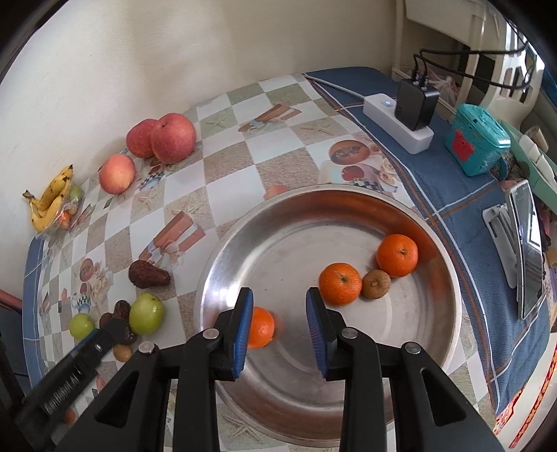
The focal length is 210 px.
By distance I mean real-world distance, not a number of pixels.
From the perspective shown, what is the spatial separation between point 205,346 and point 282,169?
215 mm

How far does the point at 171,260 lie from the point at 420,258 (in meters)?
0.27

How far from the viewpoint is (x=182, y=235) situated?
0.781ft

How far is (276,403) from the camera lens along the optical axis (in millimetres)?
148

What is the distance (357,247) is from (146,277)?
226mm

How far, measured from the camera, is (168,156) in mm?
274

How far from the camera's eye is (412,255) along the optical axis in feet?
0.52

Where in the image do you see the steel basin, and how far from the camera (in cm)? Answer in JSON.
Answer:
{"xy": [449, 296], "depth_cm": 13.8}

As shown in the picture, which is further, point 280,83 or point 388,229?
point 280,83

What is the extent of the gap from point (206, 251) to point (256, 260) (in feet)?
0.20

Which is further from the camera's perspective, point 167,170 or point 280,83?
point 280,83

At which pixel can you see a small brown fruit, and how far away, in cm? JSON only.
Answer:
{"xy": [377, 284], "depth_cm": 16.1}

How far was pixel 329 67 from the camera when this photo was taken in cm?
36.4

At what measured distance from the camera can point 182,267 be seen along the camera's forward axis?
225 millimetres

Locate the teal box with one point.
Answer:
[477, 139]

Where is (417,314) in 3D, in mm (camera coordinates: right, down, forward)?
(133, 72, 163)

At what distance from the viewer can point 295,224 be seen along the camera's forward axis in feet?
0.70

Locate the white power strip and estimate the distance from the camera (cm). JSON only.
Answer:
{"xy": [400, 129], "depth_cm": 22.9}

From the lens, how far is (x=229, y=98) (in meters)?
0.34

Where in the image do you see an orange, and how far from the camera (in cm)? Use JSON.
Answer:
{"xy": [261, 327], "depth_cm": 15.1}

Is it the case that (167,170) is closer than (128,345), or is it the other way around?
(128,345)

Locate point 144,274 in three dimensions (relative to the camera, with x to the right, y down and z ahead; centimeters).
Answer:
(-14.7, 3.9, 20.1)
